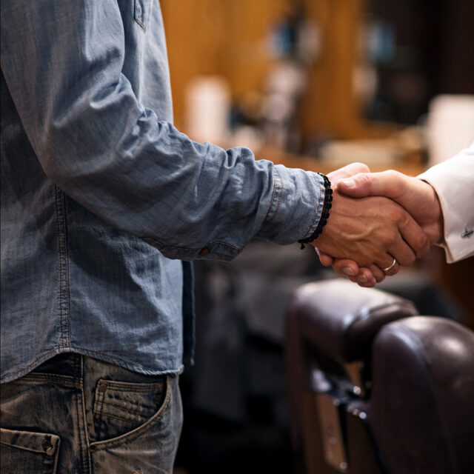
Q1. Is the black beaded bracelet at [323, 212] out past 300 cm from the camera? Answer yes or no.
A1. no

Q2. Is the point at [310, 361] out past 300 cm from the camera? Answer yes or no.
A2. no

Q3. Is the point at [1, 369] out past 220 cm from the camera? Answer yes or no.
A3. no

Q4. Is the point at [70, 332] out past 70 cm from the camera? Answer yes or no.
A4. yes

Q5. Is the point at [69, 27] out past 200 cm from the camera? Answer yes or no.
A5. no

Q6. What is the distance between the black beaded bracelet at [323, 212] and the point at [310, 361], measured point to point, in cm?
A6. I get 28.0 cm.

